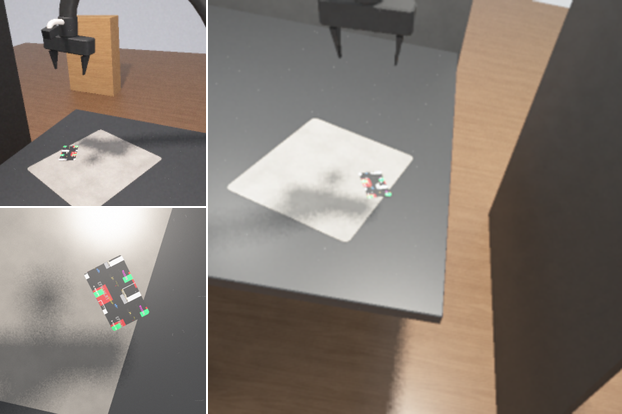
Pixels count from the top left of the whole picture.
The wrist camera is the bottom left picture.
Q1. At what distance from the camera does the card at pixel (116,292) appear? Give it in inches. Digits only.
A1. 16.2

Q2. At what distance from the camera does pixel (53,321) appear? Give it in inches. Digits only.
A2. 16.4

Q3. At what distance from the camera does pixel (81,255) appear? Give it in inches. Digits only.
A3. 15.8

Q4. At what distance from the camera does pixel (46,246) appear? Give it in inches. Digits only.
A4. 15.6

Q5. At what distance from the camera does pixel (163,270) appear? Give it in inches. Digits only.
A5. 16.3

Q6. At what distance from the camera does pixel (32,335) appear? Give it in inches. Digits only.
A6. 16.4

